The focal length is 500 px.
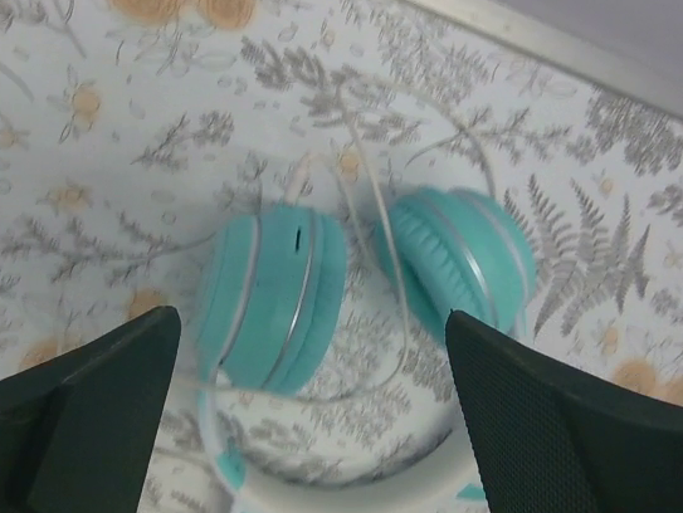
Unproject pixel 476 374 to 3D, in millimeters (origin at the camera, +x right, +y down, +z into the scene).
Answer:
(33, 29, 122)

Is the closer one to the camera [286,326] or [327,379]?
[286,326]

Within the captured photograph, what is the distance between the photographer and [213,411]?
0.26 metres

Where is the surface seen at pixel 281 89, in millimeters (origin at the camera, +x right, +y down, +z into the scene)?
(-32, -89, 263)

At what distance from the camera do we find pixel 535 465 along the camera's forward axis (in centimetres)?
9.0

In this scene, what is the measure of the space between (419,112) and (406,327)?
0.409ft

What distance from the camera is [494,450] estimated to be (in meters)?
0.11

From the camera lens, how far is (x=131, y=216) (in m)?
0.25

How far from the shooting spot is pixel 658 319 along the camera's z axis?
0.35 m

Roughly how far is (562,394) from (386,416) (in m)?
0.23

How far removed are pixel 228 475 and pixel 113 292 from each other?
0.11 metres

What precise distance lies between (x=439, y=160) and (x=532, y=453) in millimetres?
222

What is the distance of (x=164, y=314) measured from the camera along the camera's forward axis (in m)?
0.13

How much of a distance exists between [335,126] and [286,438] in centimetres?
17.8

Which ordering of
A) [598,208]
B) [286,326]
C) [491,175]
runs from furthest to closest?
[598,208] > [491,175] > [286,326]

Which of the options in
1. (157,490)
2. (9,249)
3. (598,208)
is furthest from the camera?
(598,208)

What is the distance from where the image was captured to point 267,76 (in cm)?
26.1

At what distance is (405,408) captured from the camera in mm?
300

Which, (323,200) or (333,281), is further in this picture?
(323,200)

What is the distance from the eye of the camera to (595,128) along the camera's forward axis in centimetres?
32.0

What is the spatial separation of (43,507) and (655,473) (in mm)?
86

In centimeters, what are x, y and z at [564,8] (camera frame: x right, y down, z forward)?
(13.3, -14.9, 30.2)

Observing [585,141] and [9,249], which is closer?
[9,249]
